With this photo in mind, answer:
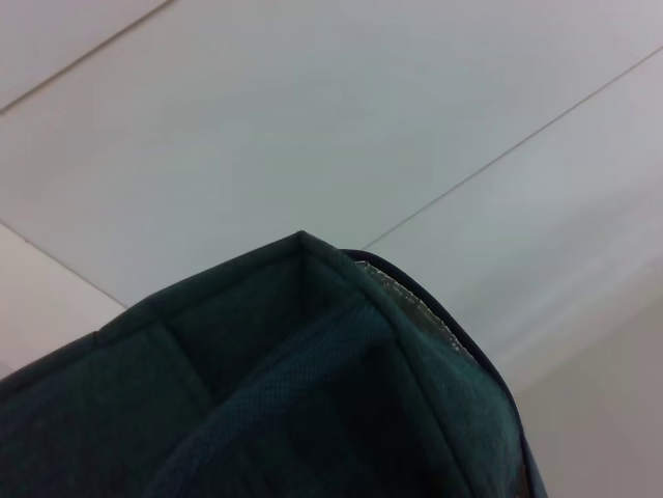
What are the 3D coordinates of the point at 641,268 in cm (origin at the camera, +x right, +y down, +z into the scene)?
(62.9, 3.2, 126.6)

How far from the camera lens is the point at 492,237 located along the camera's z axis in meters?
0.830

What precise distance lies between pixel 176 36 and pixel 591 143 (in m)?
0.556

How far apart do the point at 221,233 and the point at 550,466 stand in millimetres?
1297

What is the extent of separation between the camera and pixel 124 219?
0.488m

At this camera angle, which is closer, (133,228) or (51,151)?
(51,151)

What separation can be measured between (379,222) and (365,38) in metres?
0.239

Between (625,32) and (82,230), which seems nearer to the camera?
(82,230)

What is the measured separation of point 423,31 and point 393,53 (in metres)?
0.028

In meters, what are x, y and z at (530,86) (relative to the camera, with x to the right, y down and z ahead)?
(0.200, -0.160, 0.617)

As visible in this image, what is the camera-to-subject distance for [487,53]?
0.547m

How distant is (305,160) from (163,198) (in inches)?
4.85

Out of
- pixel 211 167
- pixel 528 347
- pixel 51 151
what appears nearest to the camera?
pixel 51 151

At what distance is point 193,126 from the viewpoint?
0.450 metres

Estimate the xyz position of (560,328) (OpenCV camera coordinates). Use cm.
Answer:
(48.9, 15.8, 131.7)

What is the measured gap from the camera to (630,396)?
5.070 feet

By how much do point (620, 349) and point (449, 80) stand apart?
1257 millimetres

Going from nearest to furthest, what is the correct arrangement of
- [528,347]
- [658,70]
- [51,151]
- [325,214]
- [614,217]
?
[51,151] → [325,214] → [658,70] → [614,217] → [528,347]

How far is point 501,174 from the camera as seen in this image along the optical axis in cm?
71.8

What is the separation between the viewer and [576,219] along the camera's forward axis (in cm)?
92.1

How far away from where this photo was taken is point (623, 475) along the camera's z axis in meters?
1.514

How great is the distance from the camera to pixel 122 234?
1.637 ft

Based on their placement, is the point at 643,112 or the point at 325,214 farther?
the point at 643,112
